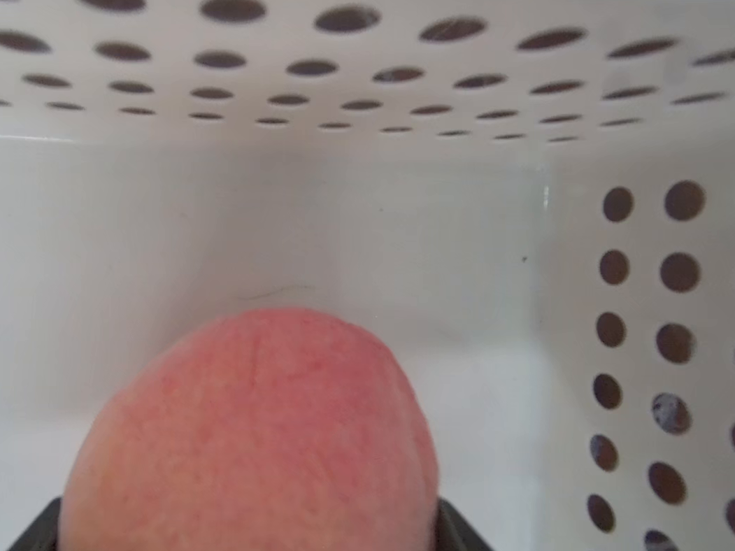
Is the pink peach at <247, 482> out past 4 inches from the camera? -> no
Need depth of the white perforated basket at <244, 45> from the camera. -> about 2.6 inches
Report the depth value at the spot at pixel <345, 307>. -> about 5.1 inches
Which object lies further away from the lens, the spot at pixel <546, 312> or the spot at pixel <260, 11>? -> the spot at pixel <546, 312>
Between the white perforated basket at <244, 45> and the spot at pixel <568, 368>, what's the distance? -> about 4.8 inches
